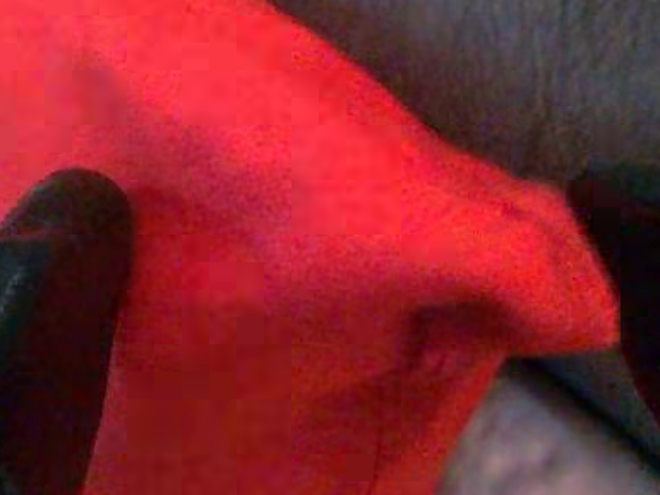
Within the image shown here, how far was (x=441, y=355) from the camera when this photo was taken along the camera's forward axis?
89 millimetres

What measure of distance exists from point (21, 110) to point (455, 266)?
8.9 centimetres

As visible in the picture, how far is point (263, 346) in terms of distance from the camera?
95mm

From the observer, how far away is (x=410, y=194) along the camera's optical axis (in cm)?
7.9

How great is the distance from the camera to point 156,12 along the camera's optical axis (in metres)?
0.11

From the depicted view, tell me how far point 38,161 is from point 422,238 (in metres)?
0.08

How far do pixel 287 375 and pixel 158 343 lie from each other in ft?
0.06

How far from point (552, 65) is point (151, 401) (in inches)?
3.49

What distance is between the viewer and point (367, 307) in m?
0.08

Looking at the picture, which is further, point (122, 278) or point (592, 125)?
point (592, 125)

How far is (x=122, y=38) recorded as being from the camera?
10.9 cm

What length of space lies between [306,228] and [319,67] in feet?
0.12

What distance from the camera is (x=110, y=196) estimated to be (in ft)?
0.29

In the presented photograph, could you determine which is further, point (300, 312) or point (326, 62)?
point (326, 62)

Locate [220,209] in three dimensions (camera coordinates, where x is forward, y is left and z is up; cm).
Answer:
(9.2, 1.5, 0.5)

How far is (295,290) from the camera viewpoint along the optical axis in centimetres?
8.5

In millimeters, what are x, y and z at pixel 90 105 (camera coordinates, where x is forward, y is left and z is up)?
(110, 39, 23)

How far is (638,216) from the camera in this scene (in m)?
0.08

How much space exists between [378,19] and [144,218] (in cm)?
7.3

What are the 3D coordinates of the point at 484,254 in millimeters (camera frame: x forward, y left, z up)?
(76, -17, -1)

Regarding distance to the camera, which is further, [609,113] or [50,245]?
[609,113]
